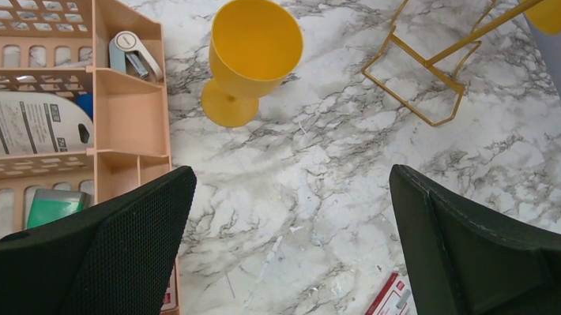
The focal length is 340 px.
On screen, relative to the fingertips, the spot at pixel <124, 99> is higher.
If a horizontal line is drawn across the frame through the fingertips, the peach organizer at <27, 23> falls above it.
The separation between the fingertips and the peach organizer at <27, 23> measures 39 cm.
